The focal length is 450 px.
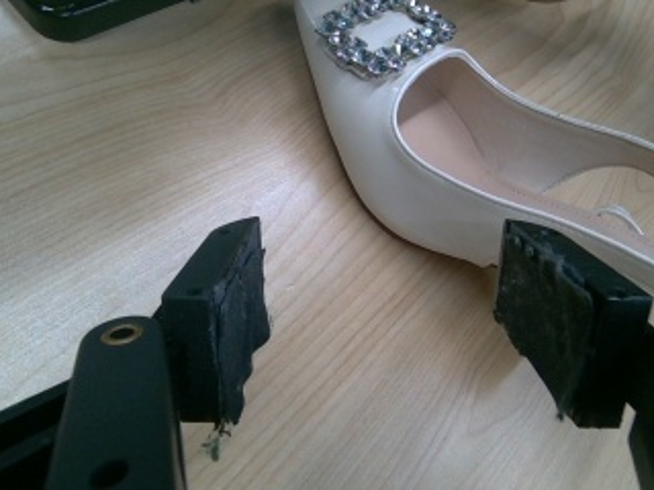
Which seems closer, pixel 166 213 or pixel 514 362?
pixel 166 213

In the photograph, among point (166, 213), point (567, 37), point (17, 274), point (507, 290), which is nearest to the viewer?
point (507, 290)

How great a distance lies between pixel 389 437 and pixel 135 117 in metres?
0.160

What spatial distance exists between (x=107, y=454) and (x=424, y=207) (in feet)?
0.467

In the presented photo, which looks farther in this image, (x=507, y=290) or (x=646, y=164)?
(x=646, y=164)

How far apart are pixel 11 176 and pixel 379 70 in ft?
0.455

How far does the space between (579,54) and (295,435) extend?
1.025 feet

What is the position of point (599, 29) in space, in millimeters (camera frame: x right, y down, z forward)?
(205, -162, 326)

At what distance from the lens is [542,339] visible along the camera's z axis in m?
0.087

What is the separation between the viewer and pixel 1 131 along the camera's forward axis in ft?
0.520

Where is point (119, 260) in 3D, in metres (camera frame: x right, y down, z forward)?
(-0.073, 0.005, 0.158)

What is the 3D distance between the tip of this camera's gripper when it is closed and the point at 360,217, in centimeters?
8.8

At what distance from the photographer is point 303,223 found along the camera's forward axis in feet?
0.614

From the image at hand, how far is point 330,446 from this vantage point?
0.528 feet

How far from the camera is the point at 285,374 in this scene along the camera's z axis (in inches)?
6.46

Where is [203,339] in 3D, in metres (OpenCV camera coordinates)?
(-0.020, 0.016, 0.074)

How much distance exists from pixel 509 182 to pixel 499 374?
3.43 inches

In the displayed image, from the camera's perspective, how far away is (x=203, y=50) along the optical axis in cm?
19.9

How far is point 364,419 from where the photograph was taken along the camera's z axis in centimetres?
16.8

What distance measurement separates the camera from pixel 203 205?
0.175m

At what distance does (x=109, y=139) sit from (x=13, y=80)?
3.9 cm

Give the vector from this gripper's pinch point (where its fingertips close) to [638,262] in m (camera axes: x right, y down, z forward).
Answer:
(0.070, 0.003, 0.004)

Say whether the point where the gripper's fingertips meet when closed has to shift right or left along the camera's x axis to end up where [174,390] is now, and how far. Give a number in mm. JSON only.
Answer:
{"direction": "left", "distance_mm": 34}

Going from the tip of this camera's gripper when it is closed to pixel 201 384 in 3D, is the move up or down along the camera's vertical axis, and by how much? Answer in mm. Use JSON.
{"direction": "down", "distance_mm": 22}

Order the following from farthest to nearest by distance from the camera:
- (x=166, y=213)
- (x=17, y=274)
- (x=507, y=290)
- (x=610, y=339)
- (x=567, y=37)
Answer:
(x=567, y=37), (x=166, y=213), (x=17, y=274), (x=507, y=290), (x=610, y=339)

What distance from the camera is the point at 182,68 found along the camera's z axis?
0.193m

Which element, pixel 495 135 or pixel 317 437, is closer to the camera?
pixel 317 437
